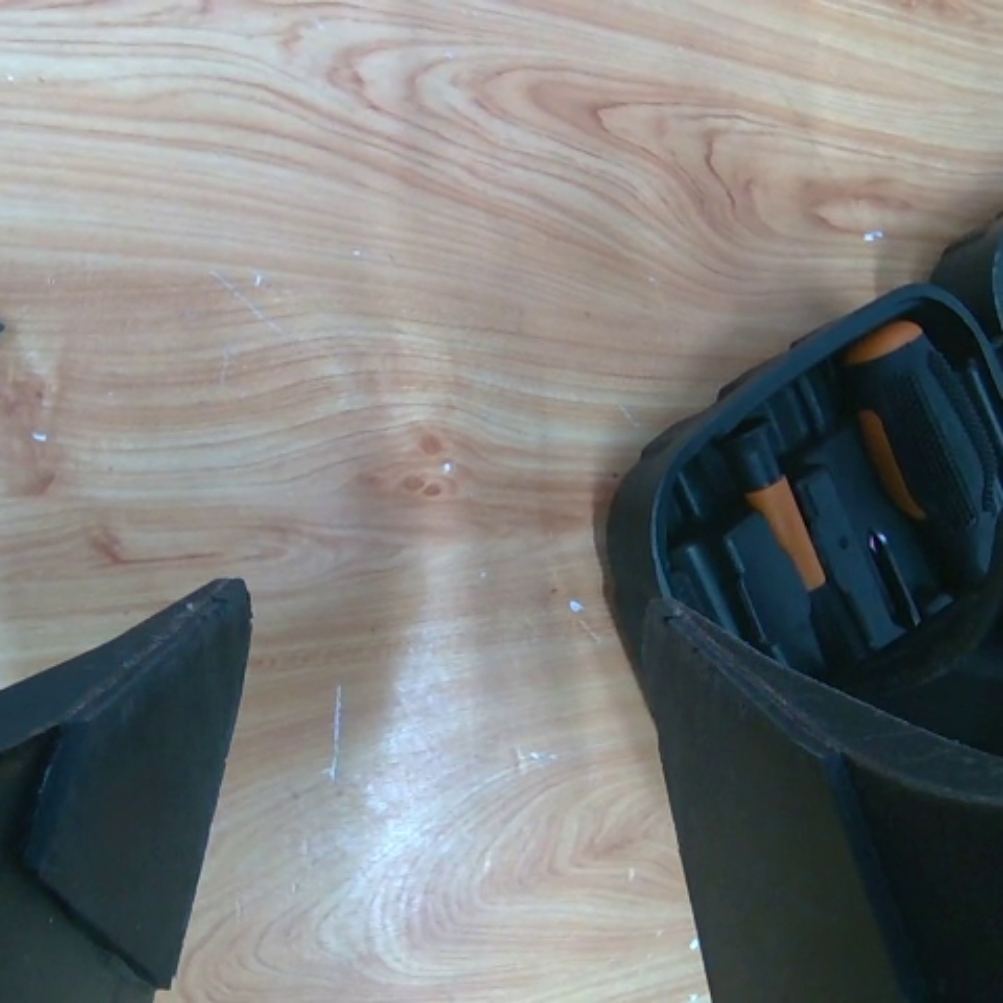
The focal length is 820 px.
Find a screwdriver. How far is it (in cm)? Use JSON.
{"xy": [924, 433], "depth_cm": 23.1}
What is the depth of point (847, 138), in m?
0.270
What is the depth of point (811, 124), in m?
0.264
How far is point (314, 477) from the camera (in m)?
0.191
